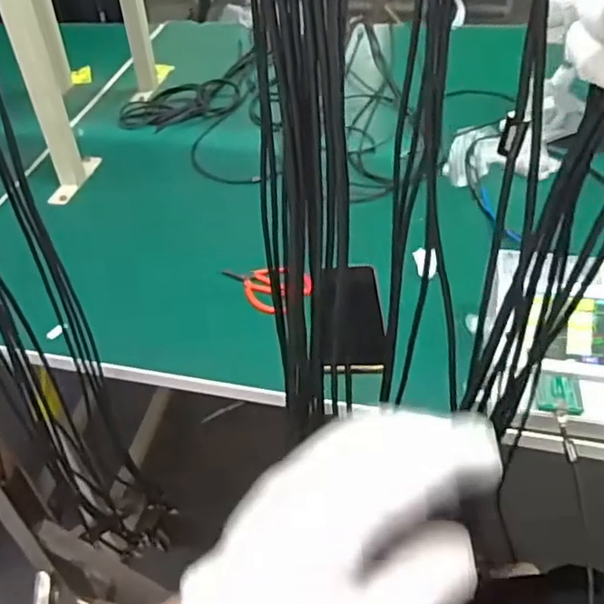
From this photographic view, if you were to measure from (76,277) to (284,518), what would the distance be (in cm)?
76.4

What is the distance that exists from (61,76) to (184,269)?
0.469 meters

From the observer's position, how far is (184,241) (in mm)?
985

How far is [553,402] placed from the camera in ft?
1.856

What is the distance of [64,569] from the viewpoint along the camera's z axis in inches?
34.39

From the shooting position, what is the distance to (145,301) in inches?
38.42

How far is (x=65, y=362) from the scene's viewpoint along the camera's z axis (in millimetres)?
590

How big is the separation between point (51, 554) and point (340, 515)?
766 millimetres

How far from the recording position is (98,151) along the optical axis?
91.6 cm

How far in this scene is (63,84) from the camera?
1.123 metres

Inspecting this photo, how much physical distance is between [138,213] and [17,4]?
13.06 inches

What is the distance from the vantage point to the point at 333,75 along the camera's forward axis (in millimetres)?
256

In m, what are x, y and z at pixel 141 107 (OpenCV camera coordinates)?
(-0.291, -0.345, 1.047)

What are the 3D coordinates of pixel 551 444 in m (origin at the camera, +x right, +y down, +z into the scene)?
(0.217, 0.127, 0.565)

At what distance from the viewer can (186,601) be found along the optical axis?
25.2 centimetres

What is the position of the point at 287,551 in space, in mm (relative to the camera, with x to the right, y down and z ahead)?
(-8, 96, 234)

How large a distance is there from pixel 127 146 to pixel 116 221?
118 millimetres

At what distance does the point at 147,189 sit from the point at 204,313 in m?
0.226
